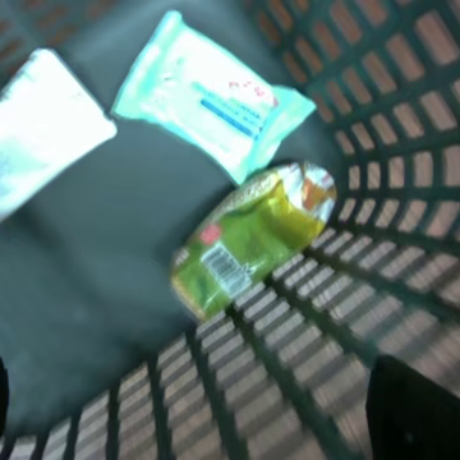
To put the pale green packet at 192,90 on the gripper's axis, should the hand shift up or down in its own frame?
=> Up
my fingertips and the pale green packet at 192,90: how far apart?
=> About 25.3 centimeters
